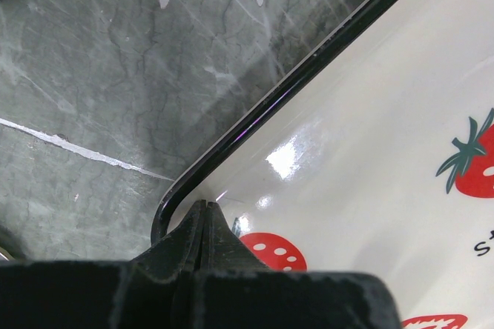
The left/right displacement of the strawberry plate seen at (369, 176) relative to the tool tip is 7.8 centimeters right.
Along the gripper's pointing direction, the strawberry plate lies ahead of the fingertips by 1.6 centimeters.
